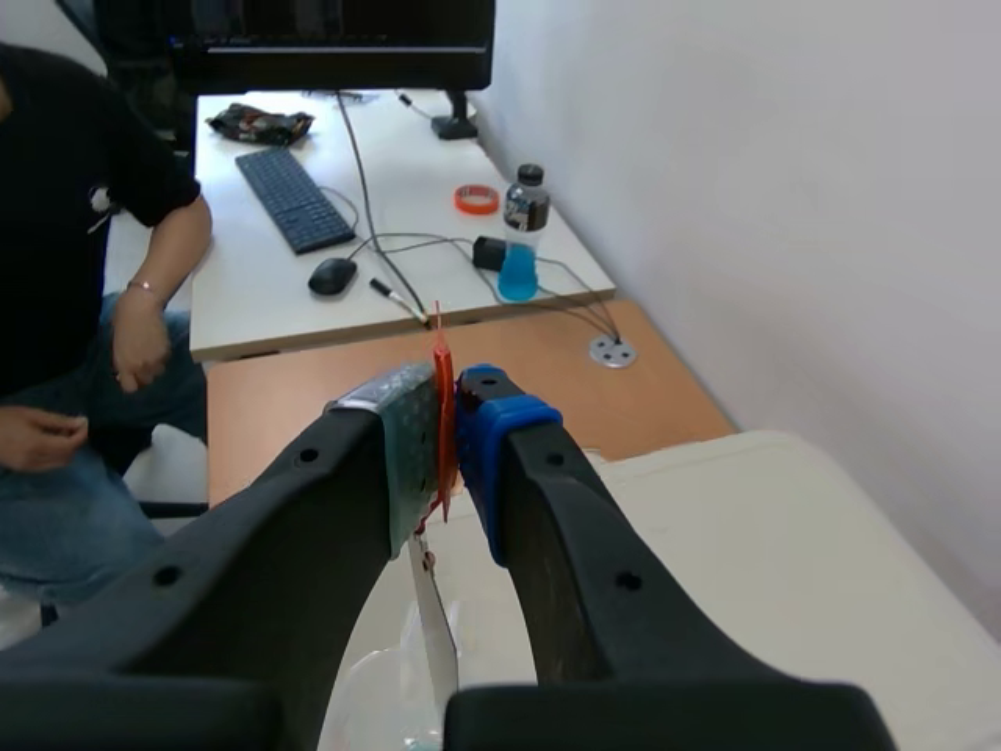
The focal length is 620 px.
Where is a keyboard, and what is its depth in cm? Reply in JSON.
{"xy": [310, 226], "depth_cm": 114.0}
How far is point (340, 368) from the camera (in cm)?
90.7
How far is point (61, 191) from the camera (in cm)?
81.0
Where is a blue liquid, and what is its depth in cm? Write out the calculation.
Pixel: (520, 280)
Edges: (518, 244), (518, 301)
Span in pixels = 301 - 244 = 57 px
Physical span ~ 9.5 cm
Depth = focal length * physical span / span in pixels = 620 * 9.5 / 57 = 103.3 cm
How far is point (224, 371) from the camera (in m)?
0.88
